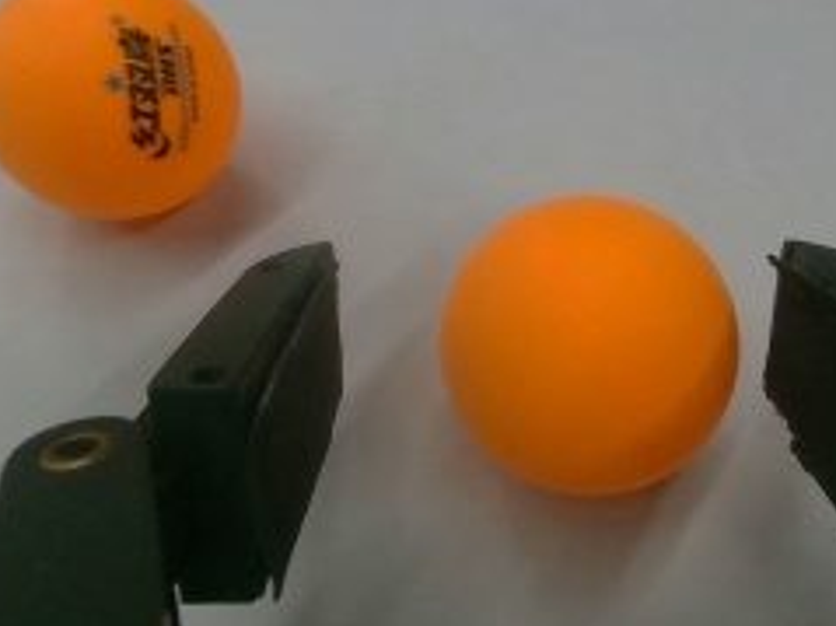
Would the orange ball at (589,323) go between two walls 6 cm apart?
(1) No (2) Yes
2
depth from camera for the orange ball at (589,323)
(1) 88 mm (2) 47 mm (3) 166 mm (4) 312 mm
1
